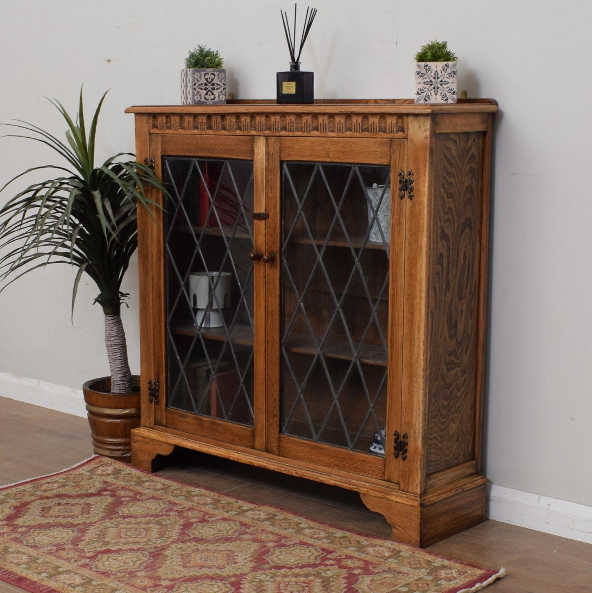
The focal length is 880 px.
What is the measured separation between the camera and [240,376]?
3014 mm

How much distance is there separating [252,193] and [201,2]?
3.44 ft

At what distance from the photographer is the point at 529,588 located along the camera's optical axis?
2.38m

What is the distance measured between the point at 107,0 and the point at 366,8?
4.39ft

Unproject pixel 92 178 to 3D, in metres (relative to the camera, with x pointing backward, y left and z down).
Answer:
(-3.18, 0.73, -0.42)

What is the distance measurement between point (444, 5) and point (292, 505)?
1.71 meters

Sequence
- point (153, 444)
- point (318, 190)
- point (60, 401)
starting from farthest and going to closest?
point (60, 401), point (153, 444), point (318, 190)

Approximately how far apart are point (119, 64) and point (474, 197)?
1.82m

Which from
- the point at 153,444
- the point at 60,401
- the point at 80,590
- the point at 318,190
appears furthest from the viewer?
the point at 60,401

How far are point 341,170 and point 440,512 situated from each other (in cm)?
108

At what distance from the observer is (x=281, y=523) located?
276cm

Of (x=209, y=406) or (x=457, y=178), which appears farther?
(x=209, y=406)

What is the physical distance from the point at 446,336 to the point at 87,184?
142cm

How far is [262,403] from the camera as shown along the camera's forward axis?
2.94m

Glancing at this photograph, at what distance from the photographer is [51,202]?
388 centimetres

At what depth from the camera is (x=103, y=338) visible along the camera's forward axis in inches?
158

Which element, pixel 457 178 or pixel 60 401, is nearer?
pixel 457 178

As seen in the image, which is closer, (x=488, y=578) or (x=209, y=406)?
(x=488, y=578)

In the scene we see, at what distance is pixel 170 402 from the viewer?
3.24m

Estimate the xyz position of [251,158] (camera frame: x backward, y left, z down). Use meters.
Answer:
(-2.86, 0.15, -0.45)

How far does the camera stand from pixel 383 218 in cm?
260

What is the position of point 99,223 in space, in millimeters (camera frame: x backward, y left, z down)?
(-3229, 718, -268)

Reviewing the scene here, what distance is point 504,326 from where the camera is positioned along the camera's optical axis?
2822 mm
